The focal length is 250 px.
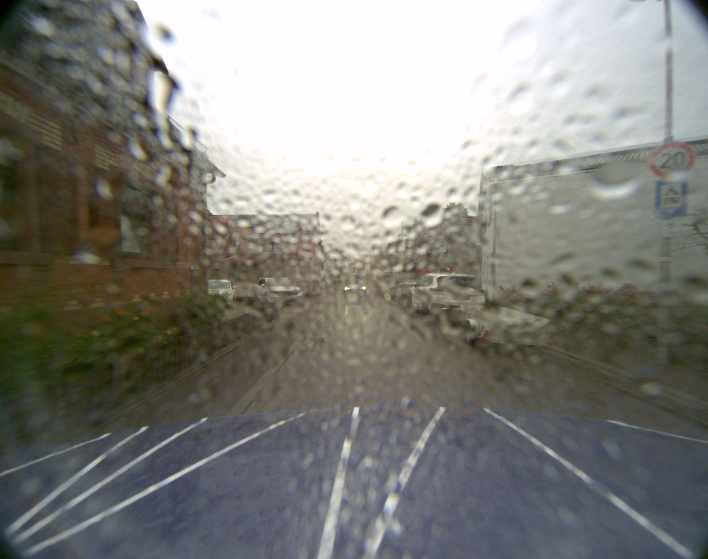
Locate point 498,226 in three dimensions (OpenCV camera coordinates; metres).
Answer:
(6.06, -2.24, 10.57)

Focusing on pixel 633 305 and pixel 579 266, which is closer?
pixel 633 305

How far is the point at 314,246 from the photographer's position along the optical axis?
24342 millimetres

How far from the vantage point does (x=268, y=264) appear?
75.9 feet

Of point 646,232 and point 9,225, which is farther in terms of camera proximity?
point 646,232

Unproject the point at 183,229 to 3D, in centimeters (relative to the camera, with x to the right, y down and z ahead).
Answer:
(-442, -129, 666)

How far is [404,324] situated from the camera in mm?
8267

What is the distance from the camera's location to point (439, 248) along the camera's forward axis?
83.7 feet

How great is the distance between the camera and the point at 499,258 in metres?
10.5

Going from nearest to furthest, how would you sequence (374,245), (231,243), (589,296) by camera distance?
(589,296) < (231,243) < (374,245)

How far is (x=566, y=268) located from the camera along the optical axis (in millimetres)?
9654

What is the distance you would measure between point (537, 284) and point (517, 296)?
2.15 m

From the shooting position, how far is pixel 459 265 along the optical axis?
24.6 meters

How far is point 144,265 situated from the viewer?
5610mm

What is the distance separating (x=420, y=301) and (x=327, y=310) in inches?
192

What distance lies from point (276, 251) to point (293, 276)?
11.7 feet

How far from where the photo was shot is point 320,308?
43.1ft

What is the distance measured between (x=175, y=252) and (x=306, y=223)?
20.2 metres

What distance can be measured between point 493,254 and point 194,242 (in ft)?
42.6

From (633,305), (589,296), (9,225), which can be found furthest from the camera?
(589,296)

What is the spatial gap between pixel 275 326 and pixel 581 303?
27.3 feet

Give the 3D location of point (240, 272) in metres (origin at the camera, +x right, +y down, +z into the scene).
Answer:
(-10.29, -0.68, 23.31)

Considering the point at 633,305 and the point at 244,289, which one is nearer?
the point at 633,305
